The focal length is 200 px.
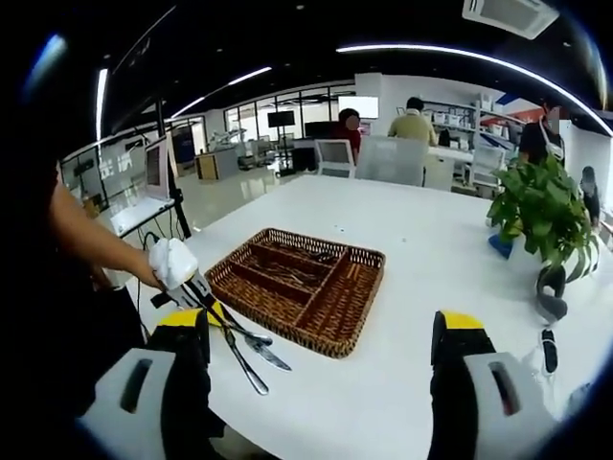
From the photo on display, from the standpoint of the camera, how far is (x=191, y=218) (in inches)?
112.62

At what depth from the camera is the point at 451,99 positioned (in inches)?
129.98

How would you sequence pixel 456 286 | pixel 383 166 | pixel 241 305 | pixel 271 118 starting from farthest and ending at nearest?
1. pixel 271 118
2. pixel 383 166
3. pixel 456 286
4. pixel 241 305

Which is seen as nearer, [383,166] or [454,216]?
[454,216]

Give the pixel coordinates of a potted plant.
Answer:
(541, 206)

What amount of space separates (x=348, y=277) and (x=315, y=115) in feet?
19.113

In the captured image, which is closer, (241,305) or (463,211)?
(241,305)

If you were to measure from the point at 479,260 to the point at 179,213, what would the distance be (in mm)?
1200

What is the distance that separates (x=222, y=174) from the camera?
188.89 inches

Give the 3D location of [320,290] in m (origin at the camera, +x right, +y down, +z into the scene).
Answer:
(0.007, 0.128, 0.376)

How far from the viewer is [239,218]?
2.597 feet

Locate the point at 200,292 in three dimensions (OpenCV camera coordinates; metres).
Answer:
(-0.212, 0.124, 0.309)

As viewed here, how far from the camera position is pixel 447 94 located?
329.2cm

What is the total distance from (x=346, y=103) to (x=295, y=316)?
3270 mm

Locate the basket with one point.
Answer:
(359,302)

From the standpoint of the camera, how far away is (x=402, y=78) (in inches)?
144.25

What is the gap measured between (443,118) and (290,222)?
487.6cm

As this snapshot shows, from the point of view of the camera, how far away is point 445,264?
1.594ft

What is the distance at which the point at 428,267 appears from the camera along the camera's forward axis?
1.593 ft
